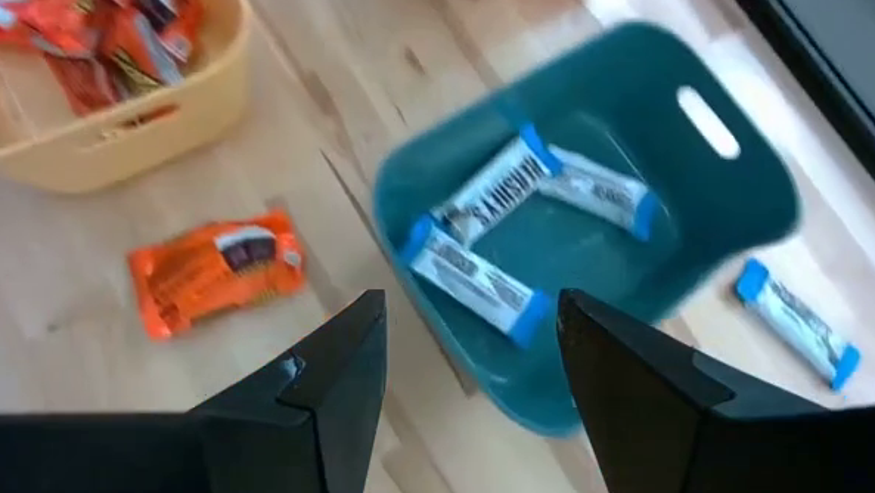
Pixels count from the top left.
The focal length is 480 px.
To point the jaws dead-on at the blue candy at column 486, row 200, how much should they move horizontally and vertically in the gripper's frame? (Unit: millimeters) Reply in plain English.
The in-plane displacement from the gripper axis to the blue candy at column 486, row 200 amounts to 16 mm to the right and 25 mm down.
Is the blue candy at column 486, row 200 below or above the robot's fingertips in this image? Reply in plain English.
In the image, the blue candy at column 486, row 200 is above the robot's fingertips.
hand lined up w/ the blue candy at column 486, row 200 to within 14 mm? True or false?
false
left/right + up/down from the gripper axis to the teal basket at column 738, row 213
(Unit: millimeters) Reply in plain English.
In the tool frame, pointing the fingers straight at the teal basket at column 738, row 213 calls for a shift of 158 mm to the right and 28 mm down.
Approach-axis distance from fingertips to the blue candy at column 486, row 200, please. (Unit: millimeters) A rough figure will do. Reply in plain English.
About 174 mm along the axis.
